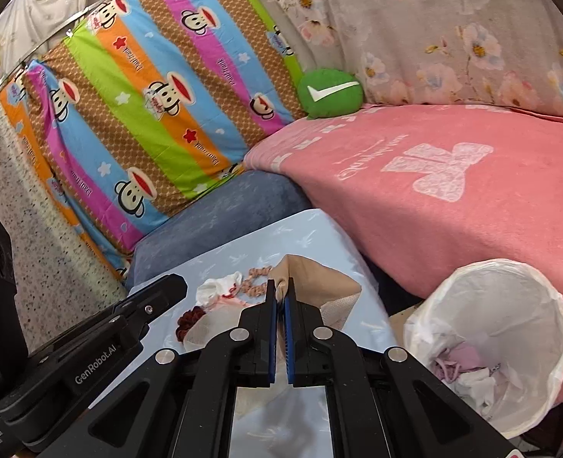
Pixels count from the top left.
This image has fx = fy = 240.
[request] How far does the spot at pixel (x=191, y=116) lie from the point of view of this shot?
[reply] Looks like 91.7 cm.
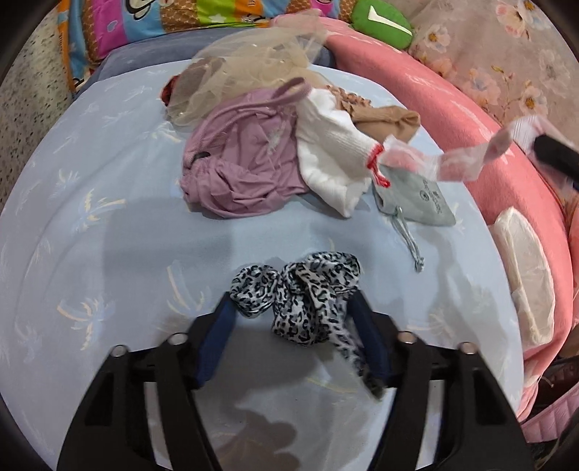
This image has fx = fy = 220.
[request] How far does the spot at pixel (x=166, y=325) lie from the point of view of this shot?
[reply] Looks like 10.3 cm.
